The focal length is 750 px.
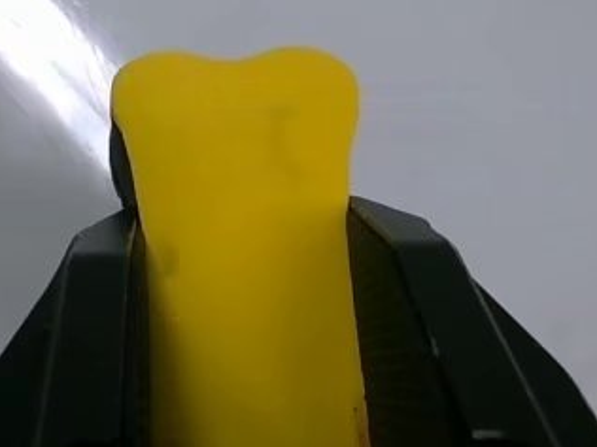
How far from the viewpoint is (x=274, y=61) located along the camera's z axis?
0.342 ft

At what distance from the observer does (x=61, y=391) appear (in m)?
0.064

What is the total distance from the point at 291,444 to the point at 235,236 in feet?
0.083

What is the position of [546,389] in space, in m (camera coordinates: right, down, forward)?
(0.021, 0.014, 0.070)

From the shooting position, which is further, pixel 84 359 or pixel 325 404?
pixel 325 404

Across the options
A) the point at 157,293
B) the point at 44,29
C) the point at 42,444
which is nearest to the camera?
the point at 42,444

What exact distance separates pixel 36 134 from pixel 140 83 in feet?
0.205

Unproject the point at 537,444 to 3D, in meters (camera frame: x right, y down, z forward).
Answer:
(0.019, 0.018, 0.067)

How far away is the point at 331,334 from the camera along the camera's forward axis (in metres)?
0.093

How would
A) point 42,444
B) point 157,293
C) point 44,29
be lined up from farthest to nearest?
point 44,29, point 157,293, point 42,444

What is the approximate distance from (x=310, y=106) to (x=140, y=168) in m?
0.025

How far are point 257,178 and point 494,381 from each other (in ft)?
0.132

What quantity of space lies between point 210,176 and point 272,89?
1.6 centimetres

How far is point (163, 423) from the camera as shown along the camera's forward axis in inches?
3.38

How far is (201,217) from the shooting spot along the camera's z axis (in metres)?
0.093

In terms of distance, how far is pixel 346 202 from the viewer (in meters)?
0.099

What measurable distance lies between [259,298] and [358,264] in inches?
0.50

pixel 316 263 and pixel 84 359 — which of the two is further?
pixel 316 263

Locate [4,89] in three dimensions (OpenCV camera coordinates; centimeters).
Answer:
(-6.3, -2.9, 15.2)

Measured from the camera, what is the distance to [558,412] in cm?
6.9

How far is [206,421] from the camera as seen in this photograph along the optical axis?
0.087 m

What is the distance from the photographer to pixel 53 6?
15.6cm

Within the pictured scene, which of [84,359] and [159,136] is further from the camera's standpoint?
[159,136]
